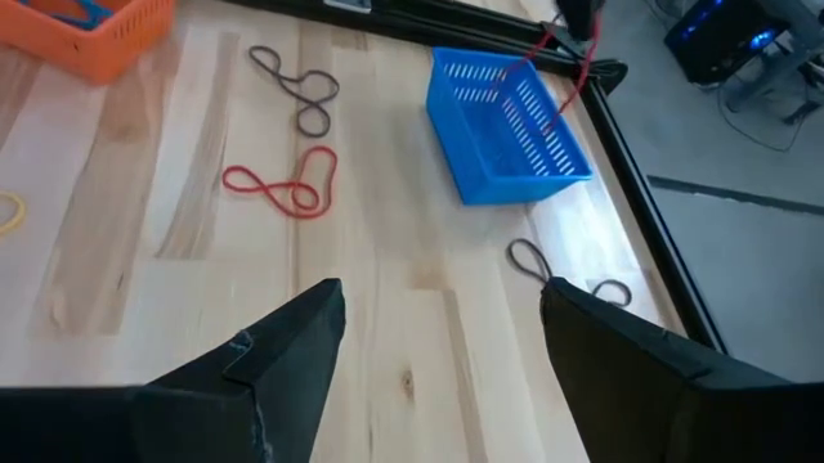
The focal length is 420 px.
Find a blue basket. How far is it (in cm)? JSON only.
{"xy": [513, 162], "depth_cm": 42.8}
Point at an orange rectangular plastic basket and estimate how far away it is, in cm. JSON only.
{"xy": [95, 52], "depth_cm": 28.3}
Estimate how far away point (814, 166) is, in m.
2.632
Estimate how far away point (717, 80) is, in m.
2.664
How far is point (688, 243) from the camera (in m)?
1.843
